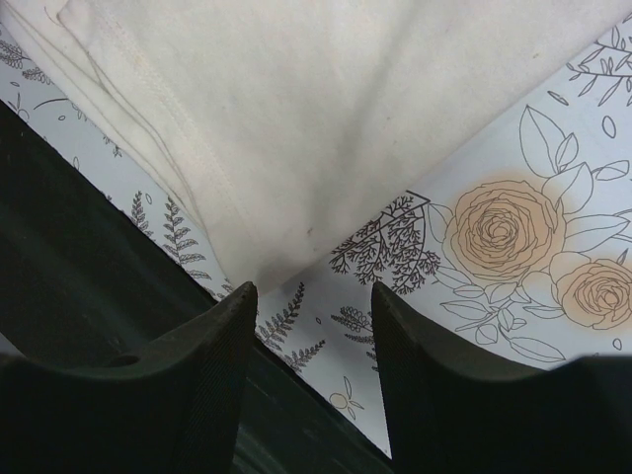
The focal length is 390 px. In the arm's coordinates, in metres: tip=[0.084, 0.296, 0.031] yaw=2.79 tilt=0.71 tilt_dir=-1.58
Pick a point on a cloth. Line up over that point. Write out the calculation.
Cloth: at (308, 111)
Going straight down, the gripper lands at: (325, 277)
Gap right in the image ≈ -0.005 m
Gap up in the image ≈ 0.067 m
Image right, in the arm's axes = (cos(yaw), sin(yaw)) = (cos(2.79), sin(2.79)) = (-0.939, 0.344)
Image up, in the arm's axes = (-sin(yaw), cos(yaw)) = (-0.344, -0.939)
Move = gap right · image right + gap up · image up = -0.005 · (-0.939, 0.344) + 0.067 · (-0.344, -0.939) = (-0.018, -0.065) m
New position = tip + move = (0.084, 0.296) + (-0.018, -0.065) = (0.066, 0.231) m
Distance to move = √((-0.018)² + (-0.065)²) = 0.067 m
Already lined up (within 0.02 m)? 0.067 ≥ 0.02, so no
